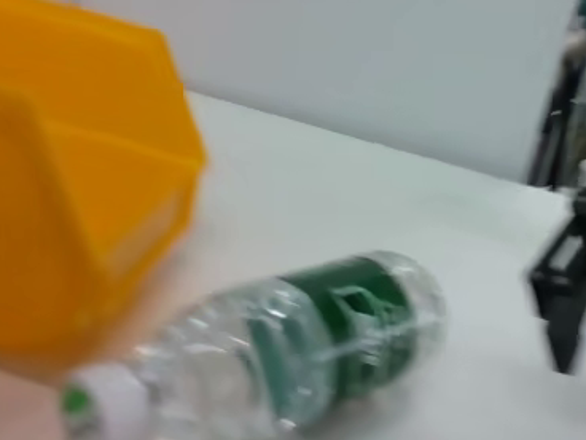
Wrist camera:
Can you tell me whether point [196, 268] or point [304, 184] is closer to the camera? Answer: Point [196, 268]
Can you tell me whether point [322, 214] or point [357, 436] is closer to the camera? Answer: Point [357, 436]
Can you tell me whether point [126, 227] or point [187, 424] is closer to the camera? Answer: Point [187, 424]
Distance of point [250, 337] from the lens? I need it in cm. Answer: ~37.5 centimetres
